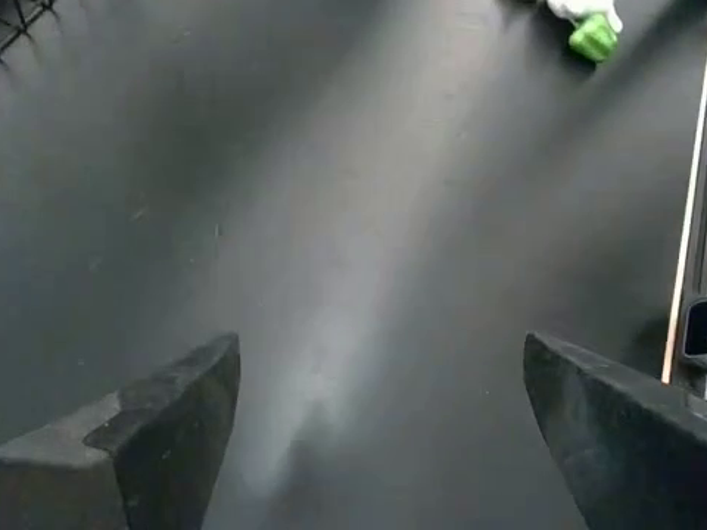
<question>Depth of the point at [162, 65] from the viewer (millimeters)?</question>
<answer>The camera is 316 millimeters from the point at [162, 65].</answer>
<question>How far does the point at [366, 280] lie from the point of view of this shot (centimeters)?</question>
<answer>Approximately 29.5 centimeters.</answer>
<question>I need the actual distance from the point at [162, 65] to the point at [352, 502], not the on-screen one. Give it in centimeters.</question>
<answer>roughly 29.6 centimeters</answer>
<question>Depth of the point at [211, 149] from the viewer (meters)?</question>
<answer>About 0.302 meters.</answer>
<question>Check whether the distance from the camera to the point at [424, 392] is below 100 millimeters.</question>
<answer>no</answer>
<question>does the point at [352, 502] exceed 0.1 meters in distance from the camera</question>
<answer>yes</answer>
